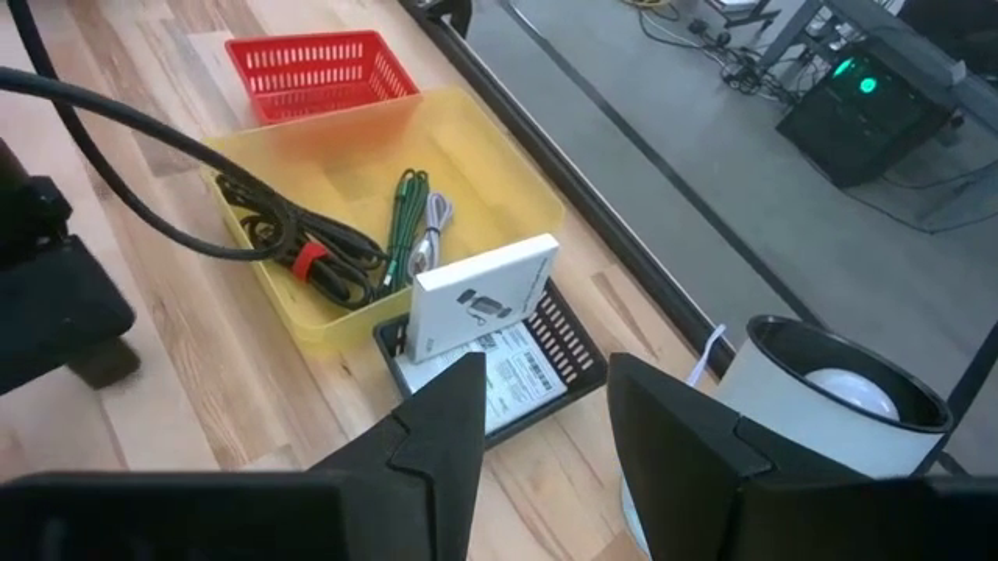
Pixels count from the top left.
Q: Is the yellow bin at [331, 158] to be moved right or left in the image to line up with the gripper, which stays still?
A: right
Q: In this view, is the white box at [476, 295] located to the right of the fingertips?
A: no
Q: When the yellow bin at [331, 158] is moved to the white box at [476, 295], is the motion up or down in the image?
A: down
